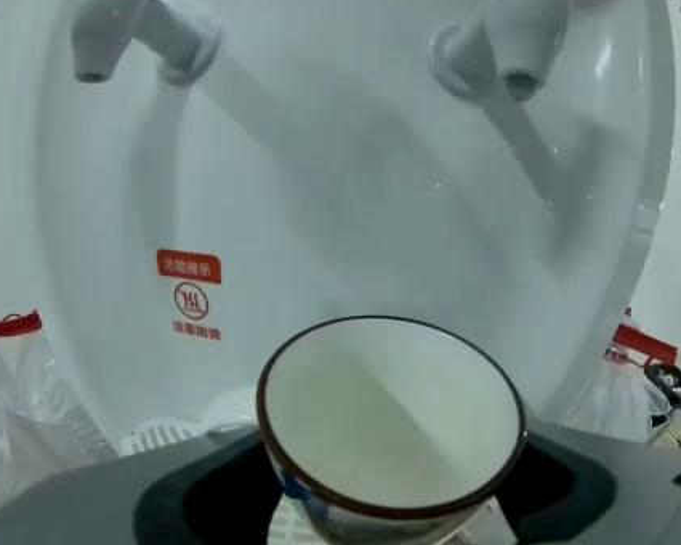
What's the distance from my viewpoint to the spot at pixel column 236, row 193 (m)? The depth is 0.087 meters.
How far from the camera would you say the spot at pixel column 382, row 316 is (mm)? About 110 millimeters from the camera.
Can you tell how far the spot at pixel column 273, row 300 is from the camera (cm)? I'd estimate 10.0 centimeters.
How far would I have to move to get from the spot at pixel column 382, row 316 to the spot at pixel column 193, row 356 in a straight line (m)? Straight line: 0.099 meters.
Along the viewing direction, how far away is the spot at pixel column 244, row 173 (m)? The spot at pixel column 244, row 173 sits about 0.084 meters away.
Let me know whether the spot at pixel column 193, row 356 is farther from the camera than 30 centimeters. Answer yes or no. No
